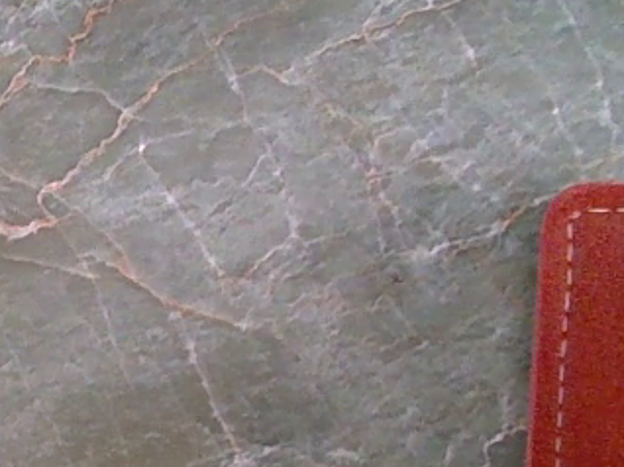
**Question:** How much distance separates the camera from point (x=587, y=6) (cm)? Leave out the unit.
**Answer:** 10.5

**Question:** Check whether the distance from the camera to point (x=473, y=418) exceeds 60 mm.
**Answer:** Yes

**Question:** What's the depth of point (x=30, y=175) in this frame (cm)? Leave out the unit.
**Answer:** 11.6

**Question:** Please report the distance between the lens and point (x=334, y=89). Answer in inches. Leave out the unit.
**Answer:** 4.3

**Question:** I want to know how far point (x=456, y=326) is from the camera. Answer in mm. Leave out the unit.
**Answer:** 106

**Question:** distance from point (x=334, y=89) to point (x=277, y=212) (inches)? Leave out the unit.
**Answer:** 0.7

